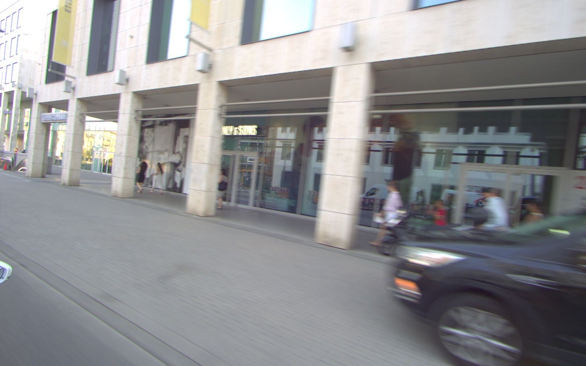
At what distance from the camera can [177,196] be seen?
15.5 metres

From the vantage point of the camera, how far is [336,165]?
729 cm

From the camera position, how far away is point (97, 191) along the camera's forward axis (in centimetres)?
1434

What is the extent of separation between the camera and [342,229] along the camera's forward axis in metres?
7.13

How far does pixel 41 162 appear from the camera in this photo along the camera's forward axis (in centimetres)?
1803

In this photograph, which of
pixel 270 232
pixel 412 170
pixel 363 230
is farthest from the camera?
pixel 412 170

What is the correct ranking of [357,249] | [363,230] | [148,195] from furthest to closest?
[148,195], [363,230], [357,249]

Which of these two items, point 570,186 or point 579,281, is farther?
point 570,186

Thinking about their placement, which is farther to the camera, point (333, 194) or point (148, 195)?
point (148, 195)

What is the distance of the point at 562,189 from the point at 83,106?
767 inches

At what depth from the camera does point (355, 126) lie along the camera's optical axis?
23.2 feet

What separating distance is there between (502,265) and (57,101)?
67.7ft

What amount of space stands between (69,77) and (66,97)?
115 cm

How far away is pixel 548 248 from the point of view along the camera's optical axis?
8.27 ft

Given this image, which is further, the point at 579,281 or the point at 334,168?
the point at 334,168

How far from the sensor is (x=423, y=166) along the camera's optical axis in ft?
95.8

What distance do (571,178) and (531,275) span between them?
7106 mm

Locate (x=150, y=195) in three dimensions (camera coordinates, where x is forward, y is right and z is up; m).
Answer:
(15.02, -7.15, -0.20)

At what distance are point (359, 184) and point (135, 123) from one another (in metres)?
10.1

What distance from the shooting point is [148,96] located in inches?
496

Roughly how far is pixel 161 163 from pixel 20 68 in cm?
3909

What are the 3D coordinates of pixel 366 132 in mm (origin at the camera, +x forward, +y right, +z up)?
(7246, 1726, 1352)

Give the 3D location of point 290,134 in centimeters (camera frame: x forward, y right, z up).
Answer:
(3772, -50, 687)
